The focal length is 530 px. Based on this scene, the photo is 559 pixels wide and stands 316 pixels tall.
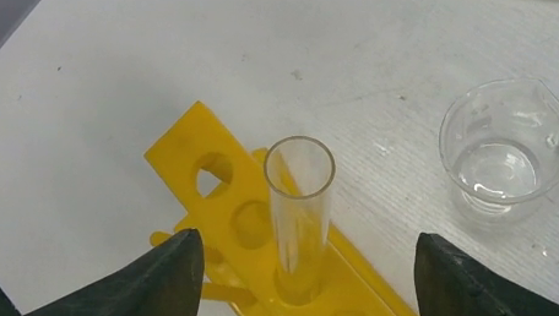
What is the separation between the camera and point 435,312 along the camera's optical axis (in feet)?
0.367

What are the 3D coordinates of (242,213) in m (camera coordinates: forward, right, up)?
(0.237, -0.016, -0.025)

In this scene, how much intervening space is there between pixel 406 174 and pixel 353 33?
10.1cm

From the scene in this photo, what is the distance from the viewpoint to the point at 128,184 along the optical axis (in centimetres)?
37.1

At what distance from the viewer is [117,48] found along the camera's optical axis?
0.409m

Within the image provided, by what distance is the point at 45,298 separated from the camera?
36.8 centimetres

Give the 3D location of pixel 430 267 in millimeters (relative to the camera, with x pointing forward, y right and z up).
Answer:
(118, 34, -25)

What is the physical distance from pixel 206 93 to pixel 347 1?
0.372 ft

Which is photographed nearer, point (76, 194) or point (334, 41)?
point (334, 41)

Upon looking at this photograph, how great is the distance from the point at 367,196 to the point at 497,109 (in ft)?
0.296

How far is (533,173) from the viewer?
283 millimetres

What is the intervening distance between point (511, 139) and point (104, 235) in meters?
0.267

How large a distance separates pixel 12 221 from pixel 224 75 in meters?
0.188

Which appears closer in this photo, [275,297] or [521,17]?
[275,297]

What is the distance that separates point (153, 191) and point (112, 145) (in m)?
0.051

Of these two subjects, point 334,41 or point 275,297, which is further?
point 334,41

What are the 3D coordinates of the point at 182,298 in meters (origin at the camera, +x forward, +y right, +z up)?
(0.119, -0.021, -0.031)

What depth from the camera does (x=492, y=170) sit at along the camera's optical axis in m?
0.292

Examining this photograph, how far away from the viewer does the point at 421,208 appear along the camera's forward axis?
0.300 meters

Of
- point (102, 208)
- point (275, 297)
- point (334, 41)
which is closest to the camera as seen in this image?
point (275, 297)

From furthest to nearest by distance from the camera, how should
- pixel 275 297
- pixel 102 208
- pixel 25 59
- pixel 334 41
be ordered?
1. pixel 25 59
2. pixel 102 208
3. pixel 334 41
4. pixel 275 297

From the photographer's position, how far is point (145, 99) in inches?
15.22

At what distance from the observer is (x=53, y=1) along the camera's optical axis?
446 mm
